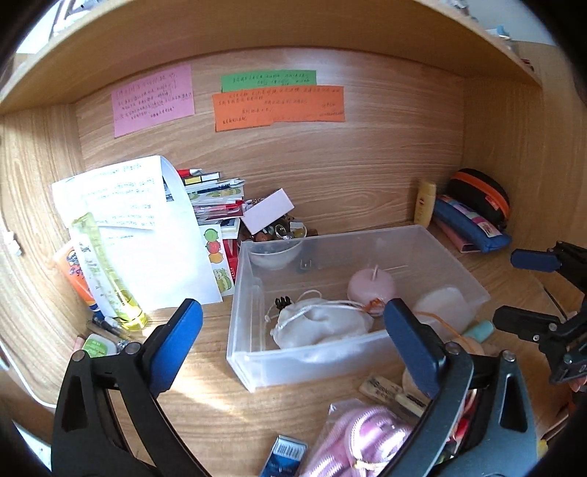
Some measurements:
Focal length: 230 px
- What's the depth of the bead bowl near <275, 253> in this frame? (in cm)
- approx. 29.9 centimetres
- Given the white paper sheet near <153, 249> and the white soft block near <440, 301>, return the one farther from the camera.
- the white paper sheet
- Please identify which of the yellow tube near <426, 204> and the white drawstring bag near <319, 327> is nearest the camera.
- the white drawstring bag
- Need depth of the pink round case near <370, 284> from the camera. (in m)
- approx. 0.249 metres
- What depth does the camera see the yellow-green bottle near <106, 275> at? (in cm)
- approx. 22.4 centimetres
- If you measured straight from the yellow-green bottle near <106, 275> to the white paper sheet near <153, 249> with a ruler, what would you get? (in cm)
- approx. 9.0 centimetres
